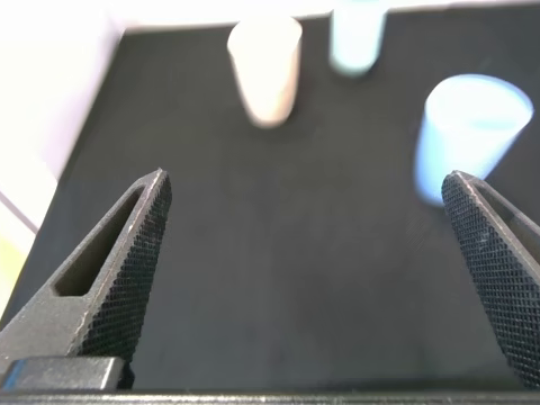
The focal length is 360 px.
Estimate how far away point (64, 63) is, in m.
0.483
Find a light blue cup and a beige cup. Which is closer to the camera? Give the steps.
Light blue cup: pixel (478, 108), depth: about 32.7 cm
Beige cup: pixel (263, 41), depth: about 41.4 cm
Comparison: 32.7 < 41.4
Closer to the camera: light blue cup
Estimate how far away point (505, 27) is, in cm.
56.8
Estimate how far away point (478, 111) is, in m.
0.328
